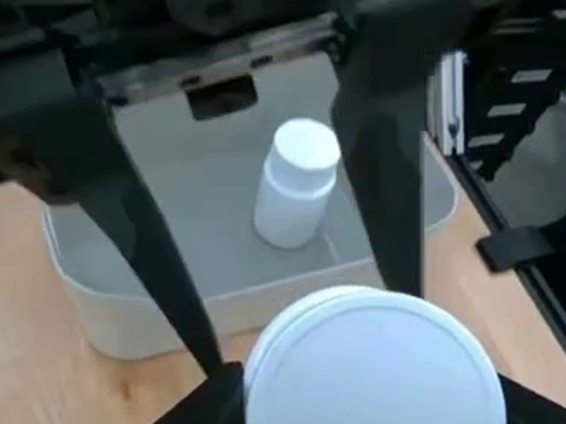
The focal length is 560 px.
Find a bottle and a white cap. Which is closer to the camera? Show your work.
Bottle: at (304, 157), depth ~ 27.9 cm
White cap: at (373, 385), depth ~ 7.6 cm
Compare the depths: 7.6 < 27.9
Closer to the camera: white cap
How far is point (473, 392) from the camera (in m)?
0.078
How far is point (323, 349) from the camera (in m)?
0.076
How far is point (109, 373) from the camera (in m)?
0.276
